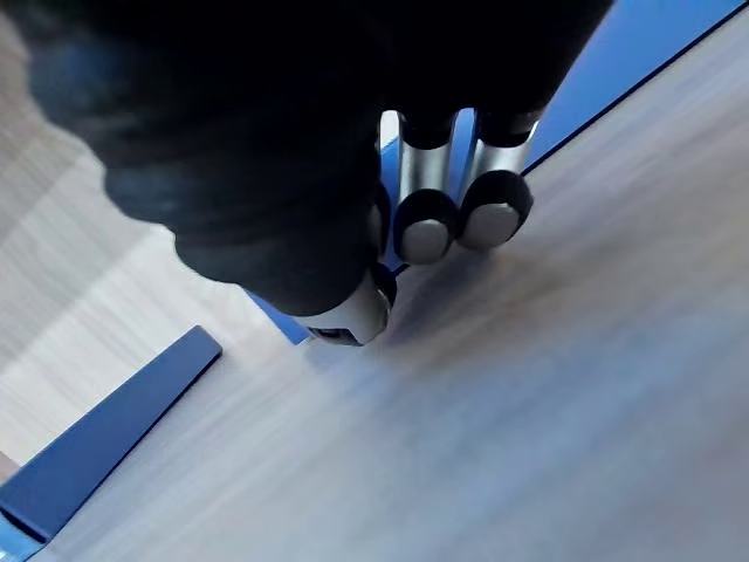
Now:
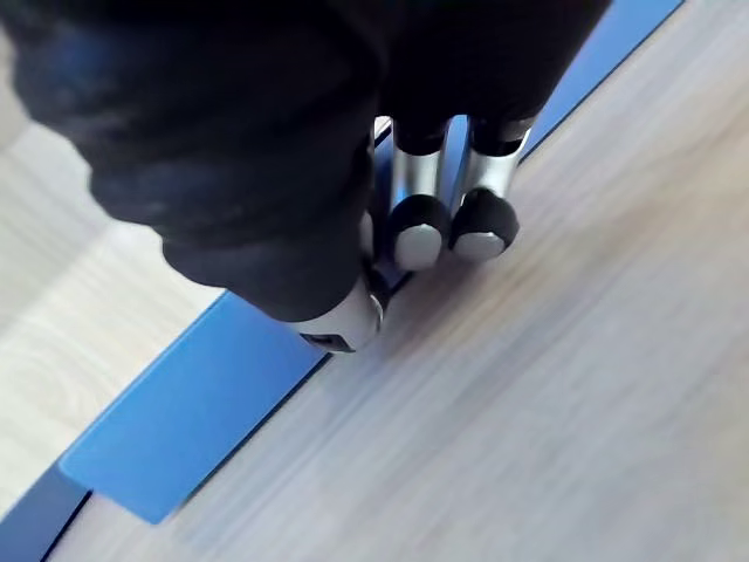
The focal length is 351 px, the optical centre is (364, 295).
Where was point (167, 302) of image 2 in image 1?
hidden
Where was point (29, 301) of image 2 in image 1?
hidden
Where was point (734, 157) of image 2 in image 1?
out of view
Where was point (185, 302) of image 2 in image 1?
hidden
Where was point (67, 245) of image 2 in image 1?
hidden
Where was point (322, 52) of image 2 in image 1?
on the gripper
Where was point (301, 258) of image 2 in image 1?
on the gripper
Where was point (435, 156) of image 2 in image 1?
on the gripper
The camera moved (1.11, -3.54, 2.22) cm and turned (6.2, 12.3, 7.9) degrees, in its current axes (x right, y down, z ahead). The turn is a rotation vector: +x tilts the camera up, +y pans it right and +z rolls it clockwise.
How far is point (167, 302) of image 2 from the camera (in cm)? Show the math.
Match in image 1: hidden, so can't triangulate
Estimated depth ≈ 32.4 cm
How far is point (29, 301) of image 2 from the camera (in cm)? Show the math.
Match in image 1: hidden, so can't triangulate
Estimated depth ≈ 29.2 cm
